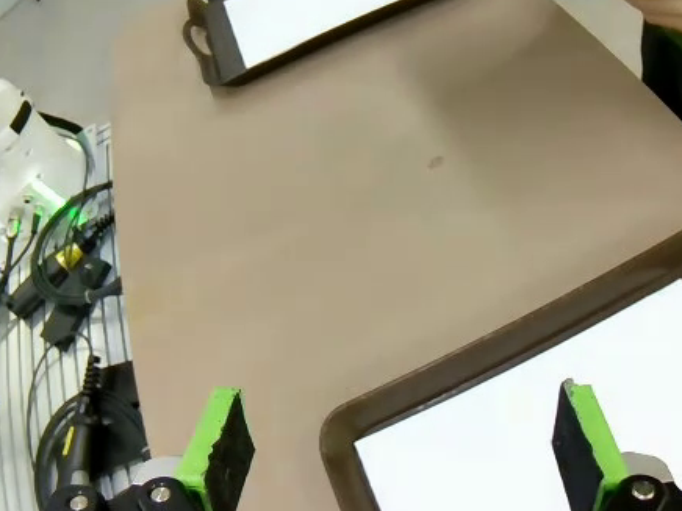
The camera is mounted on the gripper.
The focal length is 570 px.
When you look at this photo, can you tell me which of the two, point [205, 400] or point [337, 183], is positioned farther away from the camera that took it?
point [337, 183]
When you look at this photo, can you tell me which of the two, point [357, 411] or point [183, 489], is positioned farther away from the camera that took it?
point [357, 411]
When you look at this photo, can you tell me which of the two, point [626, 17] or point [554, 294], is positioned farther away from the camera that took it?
point [626, 17]
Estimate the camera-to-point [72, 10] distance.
331.0 cm
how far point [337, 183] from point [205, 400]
24.6 cm
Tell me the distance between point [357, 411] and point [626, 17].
188.1 cm
